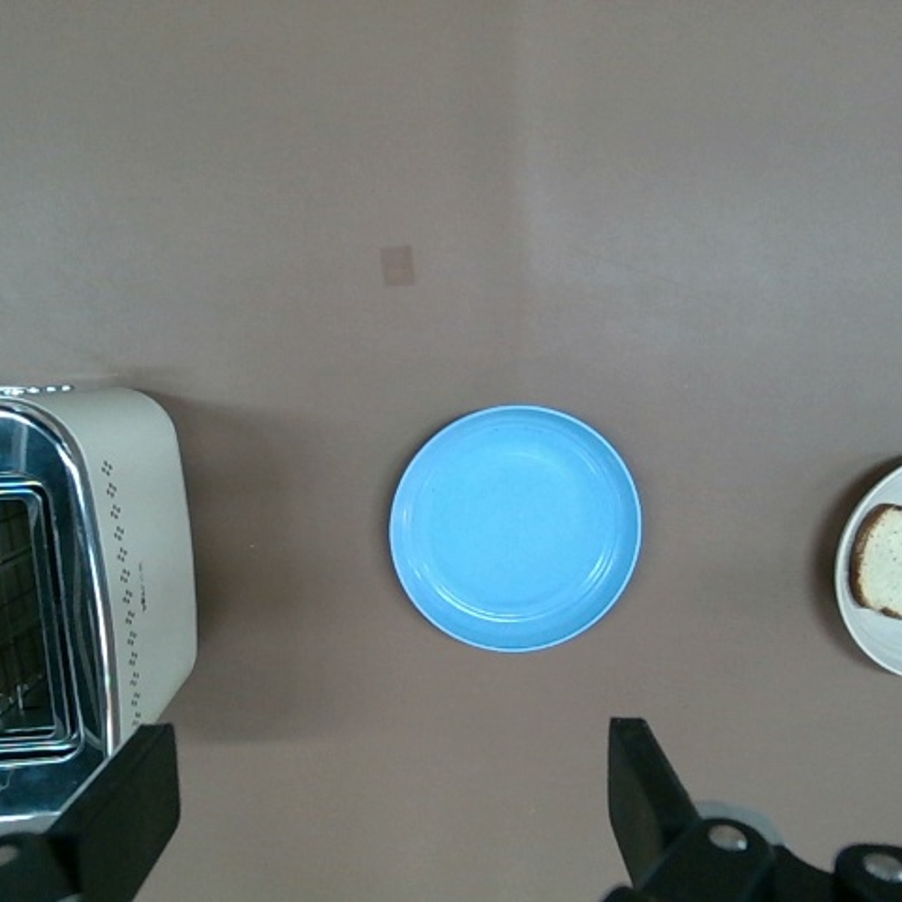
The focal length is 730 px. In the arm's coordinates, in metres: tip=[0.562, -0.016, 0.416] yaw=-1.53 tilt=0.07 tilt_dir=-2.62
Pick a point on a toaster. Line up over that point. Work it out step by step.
Toaster: at (51, 493)
Going straight down, the gripper lands at: (413, 461)
Gap right in the picture ≈ -0.196 m
Gap up in the picture ≈ 0.013 m (measured in the arm's xy plane; from this camera angle, the point appears below the landing spot)
Picture right, in the arm's axes = (cos(yaw), sin(yaw)) = (cos(-1.53), sin(-1.53)) = (0.041, -0.999)
Picture up, in the arm's axes = (-sin(yaw), cos(yaw)) = (0.999, 0.041)
Move = gap right × picture right + gap up × picture up = -0.196 × (0.041, -0.999) + 0.013 × (0.999, 0.041) = (0.005, 0.196) m
Goal = tip + move = (0.562, -0.016) + (0.005, 0.196) = (0.567, 0.180) m
Distance to move = √(0.005² + 0.196²) = 0.196 m
Lined up before the move (within 0.02 m)? 0.196 ≥ 0.02, so no
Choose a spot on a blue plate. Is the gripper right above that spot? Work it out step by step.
Blue plate: at (515, 534)
Going straight down, the gripper lands at: (413, 461)
Gap right in the picture ≈ 0.080 m
Gap up in the picture ≈ -0.064 m
Picture right, in the arm's axes = (cos(yaw), sin(yaw)) = (cos(-1.53), sin(-1.53)) = (0.041, -0.999)
Picture up, in the arm's axes = (-sin(yaw), cos(yaw)) = (0.999, 0.041)
Move = gap right × picture right + gap up × picture up = 0.080 × (0.041, -0.999) + (-0.064) × (0.999, 0.041) = (-0.061, -0.083) m
Goal = tip + move = (0.562, -0.016) + (-0.061, -0.083) = (0.501, -0.099) m
Distance to move = √((-0.061)² + (-0.083)²) = 0.103 m
Lined up (within 0.02 m)? 0.103 ≥ 0.02, so no
